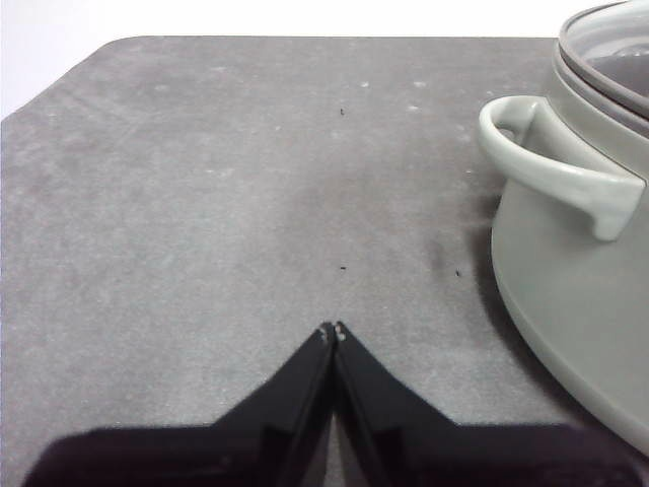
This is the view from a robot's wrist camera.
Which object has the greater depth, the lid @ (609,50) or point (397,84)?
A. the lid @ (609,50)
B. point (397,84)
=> B
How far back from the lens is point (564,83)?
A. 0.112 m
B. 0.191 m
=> B
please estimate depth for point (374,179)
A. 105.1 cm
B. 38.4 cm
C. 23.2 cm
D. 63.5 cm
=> B
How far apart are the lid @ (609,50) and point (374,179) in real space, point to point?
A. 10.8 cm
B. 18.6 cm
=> B
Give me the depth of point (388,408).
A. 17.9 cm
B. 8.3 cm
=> B
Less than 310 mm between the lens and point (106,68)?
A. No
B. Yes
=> A
